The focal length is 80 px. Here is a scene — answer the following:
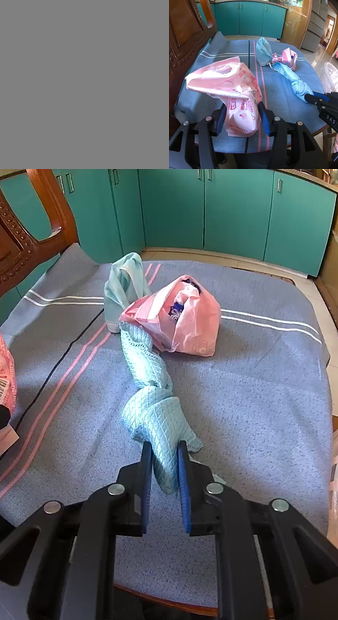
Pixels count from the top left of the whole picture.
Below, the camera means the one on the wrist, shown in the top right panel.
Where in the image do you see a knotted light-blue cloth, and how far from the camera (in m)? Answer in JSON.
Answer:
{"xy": [288, 75], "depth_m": 0.185}

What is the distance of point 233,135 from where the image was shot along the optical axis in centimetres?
10.7

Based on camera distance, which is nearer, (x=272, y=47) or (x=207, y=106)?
(x=207, y=106)

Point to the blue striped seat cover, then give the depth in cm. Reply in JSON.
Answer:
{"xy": [282, 104], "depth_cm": 16.5}

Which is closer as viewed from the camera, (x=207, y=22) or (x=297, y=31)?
(x=207, y=22)

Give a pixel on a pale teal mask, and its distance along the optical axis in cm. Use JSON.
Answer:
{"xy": [263, 52], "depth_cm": 20.7}

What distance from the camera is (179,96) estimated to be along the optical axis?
141 millimetres

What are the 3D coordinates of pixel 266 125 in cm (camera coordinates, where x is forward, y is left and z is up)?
(7.8, -1.6, -4.4)

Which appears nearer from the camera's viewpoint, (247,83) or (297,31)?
(247,83)

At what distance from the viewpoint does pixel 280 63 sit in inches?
7.66

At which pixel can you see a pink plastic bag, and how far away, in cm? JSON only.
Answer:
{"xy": [288, 55], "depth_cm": 18.8}

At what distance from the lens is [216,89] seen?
3.32 inches

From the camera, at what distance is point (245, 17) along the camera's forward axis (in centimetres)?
102.7

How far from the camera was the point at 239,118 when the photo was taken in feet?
0.30

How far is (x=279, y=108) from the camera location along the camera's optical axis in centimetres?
15.8

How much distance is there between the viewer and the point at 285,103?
0.17 meters

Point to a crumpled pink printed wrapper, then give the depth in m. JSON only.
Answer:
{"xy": [232, 90], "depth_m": 0.090}

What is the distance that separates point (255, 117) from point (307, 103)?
0.16 m

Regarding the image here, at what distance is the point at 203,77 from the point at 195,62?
197 millimetres

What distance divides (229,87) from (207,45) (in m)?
0.25

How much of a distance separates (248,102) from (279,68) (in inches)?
6.07

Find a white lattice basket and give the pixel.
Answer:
[333, 75]

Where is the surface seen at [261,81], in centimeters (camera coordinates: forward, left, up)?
(19.7, -2.0, 0.7)
